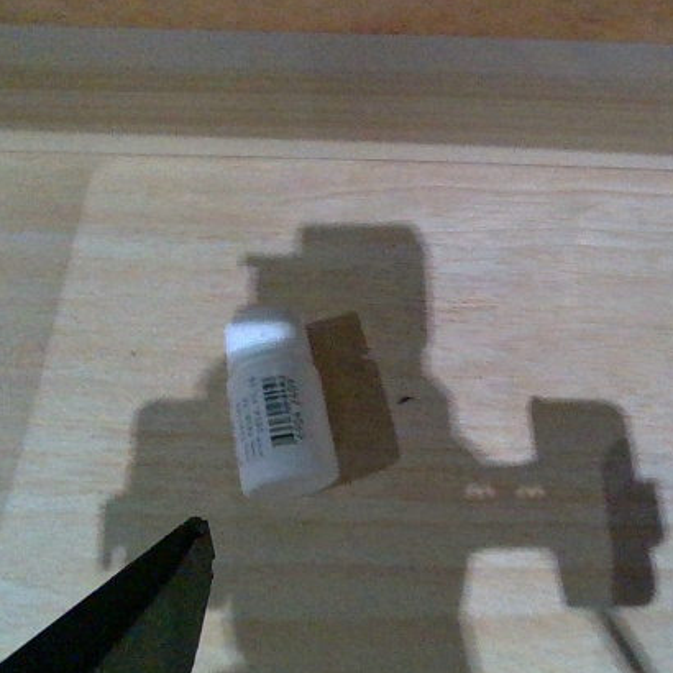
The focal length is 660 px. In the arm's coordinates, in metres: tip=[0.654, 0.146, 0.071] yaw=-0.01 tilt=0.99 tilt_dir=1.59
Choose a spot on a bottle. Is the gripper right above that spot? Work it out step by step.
Bottle: pixel (281, 407)
Spot straight below the gripper: (455, 634)
Gap right in the picture ~ -0.053 m
Gap up in the picture ~ 0.060 m
Picture right, in the arm's axes = (cos(yaw), sin(yaw)) = (cos(-0.01), sin(-0.01)) = (1.000, -0.010)
Picture up, in the arm's axes = (-sin(yaw), cos(yaw)) = (0.010, 1.000)
Move = gap right * picture right + gap up * picture up = -0.053 * (1.000, -0.010) + 0.060 * (0.010, 1.000) = (-0.052, 0.061) m
Goal = tip + move = (0.654, 0.146) + (-0.052, 0.061) = (0.602, 0.207) m
Distance to move = sqrt((-0.052)**2 + 0.061**2) = 0.080 m
Lined up (within 0.02 m)? 0.080 >= 0.02, so no
